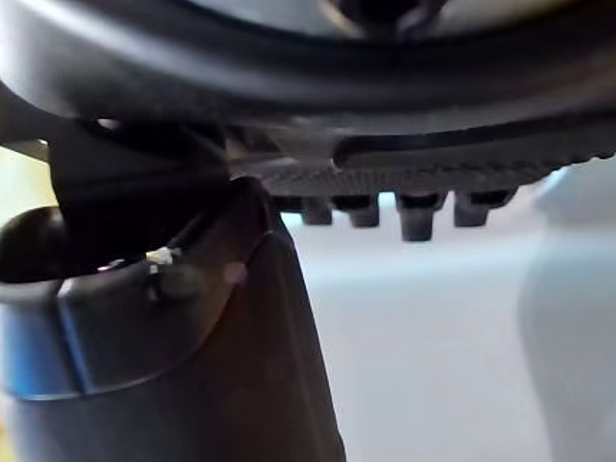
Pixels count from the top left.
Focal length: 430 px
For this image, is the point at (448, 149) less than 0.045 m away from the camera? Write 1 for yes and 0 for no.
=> 0
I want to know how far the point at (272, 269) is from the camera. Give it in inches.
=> 2.8 in
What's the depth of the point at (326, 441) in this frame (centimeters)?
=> 8.1 cm
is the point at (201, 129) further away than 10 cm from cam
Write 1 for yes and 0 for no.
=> 0
